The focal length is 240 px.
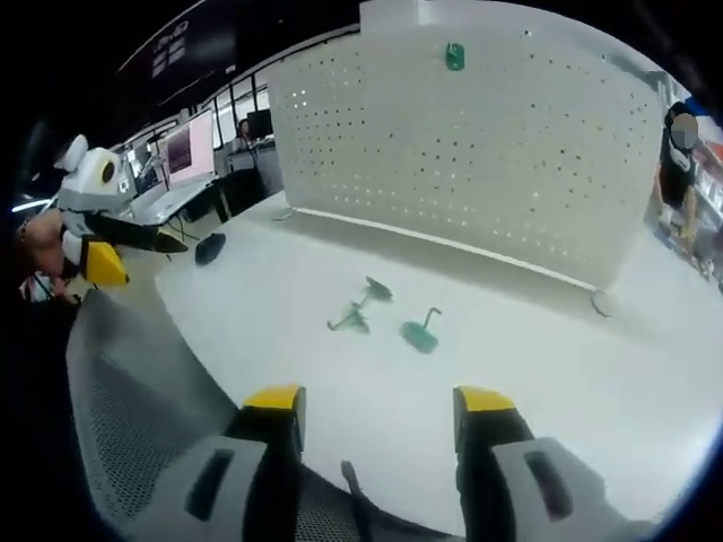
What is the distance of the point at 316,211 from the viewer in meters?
0.519

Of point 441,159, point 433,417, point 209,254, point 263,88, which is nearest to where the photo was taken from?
point 433,417

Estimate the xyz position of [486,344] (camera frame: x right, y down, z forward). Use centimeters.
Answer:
(12.5, 7.8, 24.6)

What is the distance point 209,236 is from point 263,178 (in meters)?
2.196

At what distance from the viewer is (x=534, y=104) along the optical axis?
19.3 cm

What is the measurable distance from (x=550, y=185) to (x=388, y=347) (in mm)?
307

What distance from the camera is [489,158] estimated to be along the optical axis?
27.7 cm

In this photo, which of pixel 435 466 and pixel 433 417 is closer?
pixel 435 466

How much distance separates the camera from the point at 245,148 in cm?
229.6

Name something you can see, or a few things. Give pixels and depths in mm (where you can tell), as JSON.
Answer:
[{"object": "white perforated pegboard", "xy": [531, 147], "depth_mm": 234}, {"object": "white table", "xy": [589, 383]}]

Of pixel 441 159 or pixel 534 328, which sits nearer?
pixel 534 328

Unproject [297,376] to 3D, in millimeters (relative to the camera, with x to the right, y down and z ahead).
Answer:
(-85, 106, 230)

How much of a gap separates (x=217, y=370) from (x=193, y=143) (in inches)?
29.18

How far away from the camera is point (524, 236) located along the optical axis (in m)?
0.317

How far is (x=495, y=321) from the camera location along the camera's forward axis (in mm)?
272

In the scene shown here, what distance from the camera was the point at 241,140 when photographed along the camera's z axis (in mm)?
2383

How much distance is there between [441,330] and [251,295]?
0.911 feet

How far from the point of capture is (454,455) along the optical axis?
0.158 m
